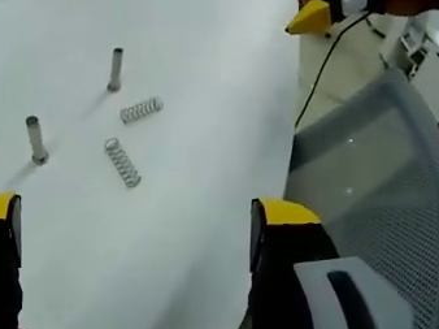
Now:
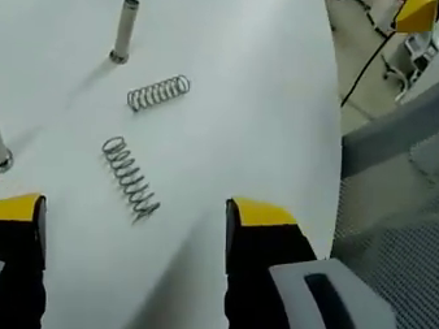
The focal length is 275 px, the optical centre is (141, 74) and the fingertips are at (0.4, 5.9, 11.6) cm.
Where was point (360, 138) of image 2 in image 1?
[306, 137]
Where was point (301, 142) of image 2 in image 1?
[252, 142]
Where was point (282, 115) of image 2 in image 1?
[237, 122]
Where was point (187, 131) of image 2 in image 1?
[162, 135]
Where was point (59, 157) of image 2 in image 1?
[77, 154]
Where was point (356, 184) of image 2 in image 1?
[302, 176]
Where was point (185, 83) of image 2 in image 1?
[159, 103]
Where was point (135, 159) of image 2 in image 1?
[126, 153]
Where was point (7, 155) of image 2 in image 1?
[44, 153]
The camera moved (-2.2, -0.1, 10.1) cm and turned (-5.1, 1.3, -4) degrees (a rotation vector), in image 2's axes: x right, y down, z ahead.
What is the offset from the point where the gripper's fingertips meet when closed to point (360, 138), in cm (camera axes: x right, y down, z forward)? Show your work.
In image 1: (306, 137)
Lens distortion: too large to triangulate
Estimated depth ≈ 21.8 cm
Right of the camera ≈ 23.3 cm
Down from the camera ≈ 6.8 cm
From the fingertips = (right, down, depth) − fingertips = (23.3, 6.8, 21.8) − (0.4, 5.9, 11.6) = (22.9, 0.9, 10.2) cm
Is that point where the fingertips would close? no
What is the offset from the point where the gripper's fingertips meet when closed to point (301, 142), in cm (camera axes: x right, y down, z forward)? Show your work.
In image 1: (252, 142)
Lens distortion: too large to triangulate
Estimated depth ≈ 21.6 cm
Right of the camera ≈ 14.7 cm
Down from the camera ≈ 6.2 cm
From the fingertips = (right, down, depth) − fingertips = (14.7, 6.2, 21.6) − (0.4, 5.9, 11.6) = (14.3, 0.3, 10.0) cm
Is that point where the fingertips would close? no
